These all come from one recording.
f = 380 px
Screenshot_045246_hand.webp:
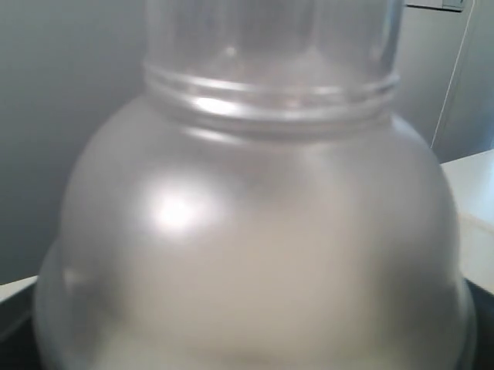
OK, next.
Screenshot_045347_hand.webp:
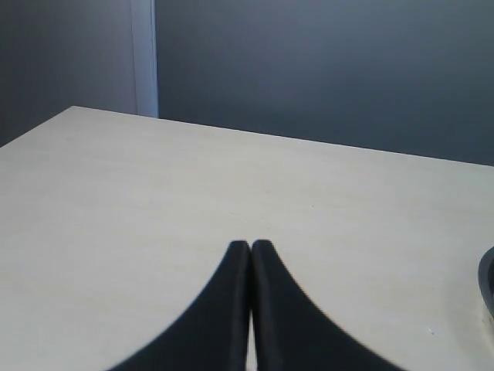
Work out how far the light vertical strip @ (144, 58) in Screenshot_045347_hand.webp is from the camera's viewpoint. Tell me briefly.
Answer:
Estimated at 0.883m.
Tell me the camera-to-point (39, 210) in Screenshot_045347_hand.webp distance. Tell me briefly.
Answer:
Its depth is about 0.459m.
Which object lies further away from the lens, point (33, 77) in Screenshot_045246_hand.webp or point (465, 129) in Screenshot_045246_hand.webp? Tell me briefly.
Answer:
Point (465, 129) in Screenshot_045246_hand.webp is deeper.
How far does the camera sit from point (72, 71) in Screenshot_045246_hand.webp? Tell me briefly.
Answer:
Its depth is about 0.717m.
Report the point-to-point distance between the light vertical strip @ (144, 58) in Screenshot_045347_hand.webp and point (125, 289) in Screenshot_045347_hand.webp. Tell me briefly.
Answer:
Close to 0.649m.
